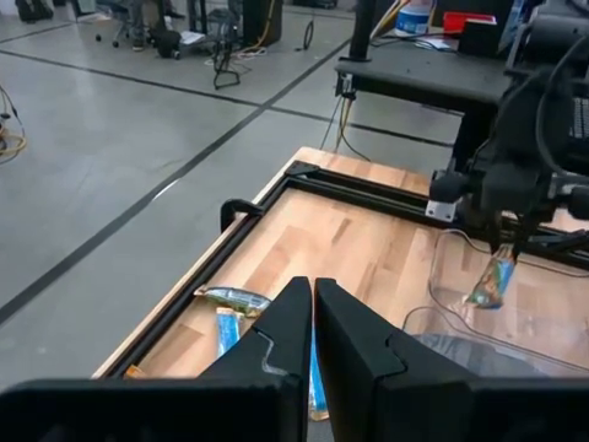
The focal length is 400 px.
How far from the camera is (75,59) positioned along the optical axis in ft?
12.820

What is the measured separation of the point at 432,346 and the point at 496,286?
0.118m

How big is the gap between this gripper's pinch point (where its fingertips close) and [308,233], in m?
0.618

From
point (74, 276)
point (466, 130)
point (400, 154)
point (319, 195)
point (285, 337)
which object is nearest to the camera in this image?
point (285, 337)

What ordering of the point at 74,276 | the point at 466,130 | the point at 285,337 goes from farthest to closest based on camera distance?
the point at 74,276
the point at 466,130
the point at 285,337

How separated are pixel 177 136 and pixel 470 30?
2098 millimetres

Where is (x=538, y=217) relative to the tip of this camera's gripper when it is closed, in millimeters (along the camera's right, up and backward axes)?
(265, 23, -341)

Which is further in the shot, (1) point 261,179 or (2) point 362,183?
(1) point 261,179

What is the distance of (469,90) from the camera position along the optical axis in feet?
3.116

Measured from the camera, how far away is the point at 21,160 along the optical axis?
2444 mm

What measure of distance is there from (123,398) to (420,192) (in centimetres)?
86.1

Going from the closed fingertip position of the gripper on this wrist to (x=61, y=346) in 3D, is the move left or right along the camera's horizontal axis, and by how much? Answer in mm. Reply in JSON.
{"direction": "left", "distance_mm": 884}

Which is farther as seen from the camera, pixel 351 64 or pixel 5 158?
pixel 5 158

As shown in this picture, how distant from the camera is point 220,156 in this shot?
8.456 feet

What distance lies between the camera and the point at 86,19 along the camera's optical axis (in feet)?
16.181

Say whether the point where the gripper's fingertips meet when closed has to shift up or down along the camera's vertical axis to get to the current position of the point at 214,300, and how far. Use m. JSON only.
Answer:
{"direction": "down", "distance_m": 0.096}

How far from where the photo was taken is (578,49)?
39.4cm

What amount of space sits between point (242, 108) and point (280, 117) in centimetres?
33.3

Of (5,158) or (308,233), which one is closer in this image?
(308,233)

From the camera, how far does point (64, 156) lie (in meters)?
2.505

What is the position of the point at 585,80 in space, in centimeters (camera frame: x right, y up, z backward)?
(28.0, 13.5, -39.4)

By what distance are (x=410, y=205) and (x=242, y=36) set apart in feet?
12.805

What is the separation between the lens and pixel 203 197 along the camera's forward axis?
222.9 cm

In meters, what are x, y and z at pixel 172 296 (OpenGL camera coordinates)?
(-0.182, -0.112, -0.581)

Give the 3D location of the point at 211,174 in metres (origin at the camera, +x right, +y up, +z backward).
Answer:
(-0.507, 0.280, -2.404)

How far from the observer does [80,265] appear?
1777mm

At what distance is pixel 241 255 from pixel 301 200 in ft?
0.641
